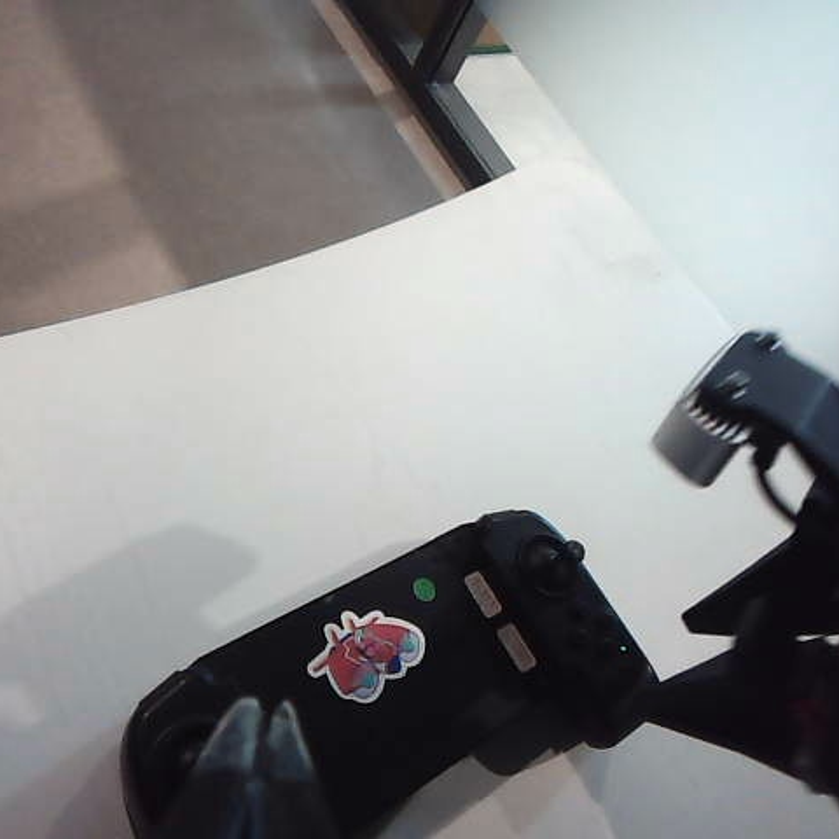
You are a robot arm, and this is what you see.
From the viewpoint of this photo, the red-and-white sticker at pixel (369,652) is 12.3 in away.
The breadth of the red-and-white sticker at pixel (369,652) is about 1.4 in.
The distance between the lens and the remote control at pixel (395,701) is 12.1 in.
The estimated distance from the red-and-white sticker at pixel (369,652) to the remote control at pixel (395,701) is 0.8 in.
